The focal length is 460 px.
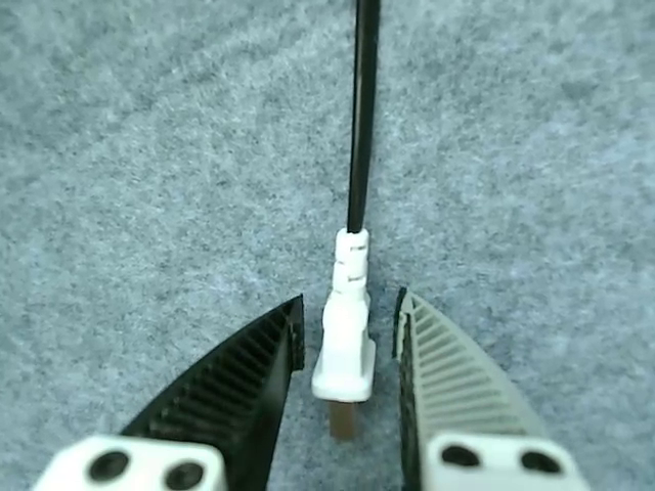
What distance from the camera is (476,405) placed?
0.294 ft

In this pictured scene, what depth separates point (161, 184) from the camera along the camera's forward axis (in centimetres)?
15.6

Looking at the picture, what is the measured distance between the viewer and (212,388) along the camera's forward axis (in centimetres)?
9.8

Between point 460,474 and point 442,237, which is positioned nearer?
point 460,474

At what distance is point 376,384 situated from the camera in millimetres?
163

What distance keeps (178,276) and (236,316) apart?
0.03 meters

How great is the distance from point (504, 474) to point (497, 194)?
0.10 meters

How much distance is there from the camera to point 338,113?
143 millimetres

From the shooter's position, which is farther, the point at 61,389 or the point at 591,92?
the point at 61,389

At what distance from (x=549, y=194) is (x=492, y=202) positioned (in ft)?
0.05

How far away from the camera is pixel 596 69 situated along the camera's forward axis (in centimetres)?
13.3

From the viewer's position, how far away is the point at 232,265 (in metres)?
0.16

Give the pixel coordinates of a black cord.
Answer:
(363,114)

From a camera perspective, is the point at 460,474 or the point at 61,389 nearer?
the point at 460,474

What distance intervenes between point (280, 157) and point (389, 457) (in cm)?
11.3

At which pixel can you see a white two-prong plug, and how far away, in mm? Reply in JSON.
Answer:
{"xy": [345, 343], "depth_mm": 139}

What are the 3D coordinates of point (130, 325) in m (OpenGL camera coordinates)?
(-0.072, -0.028, -0.171)

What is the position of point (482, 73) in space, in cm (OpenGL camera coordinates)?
(4.7, 5.2, -13.8)

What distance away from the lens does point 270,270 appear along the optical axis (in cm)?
15.7
